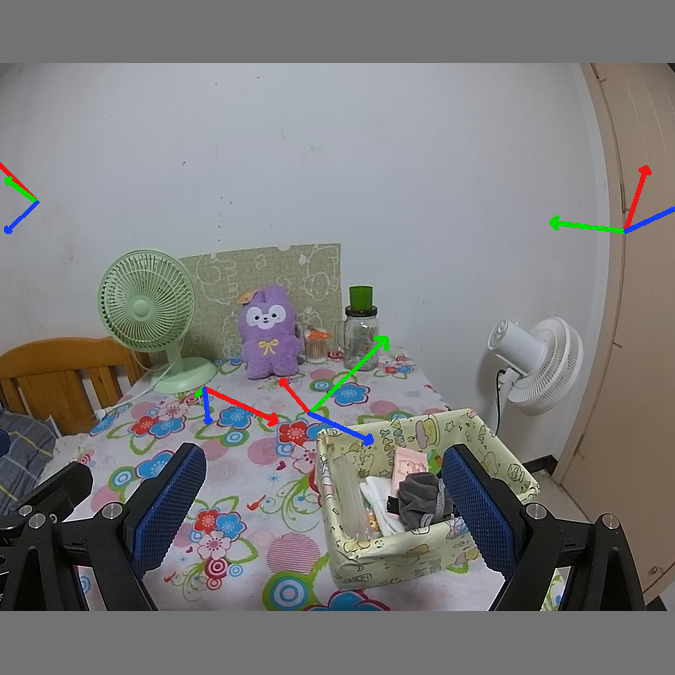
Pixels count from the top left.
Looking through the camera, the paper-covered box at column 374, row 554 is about 17.4 centimetres away.
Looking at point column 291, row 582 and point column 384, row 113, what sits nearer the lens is point column 291, row 582.
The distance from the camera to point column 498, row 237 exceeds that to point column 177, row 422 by 27.5 centimetres.
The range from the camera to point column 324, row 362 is 72.9 centimetres.
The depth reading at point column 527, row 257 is 79.2 centimetres.
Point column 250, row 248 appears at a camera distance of 70.6 centimetres.
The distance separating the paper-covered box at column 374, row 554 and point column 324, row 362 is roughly 56.6 centimetres.
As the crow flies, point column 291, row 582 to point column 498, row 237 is 92.1 centimetres.
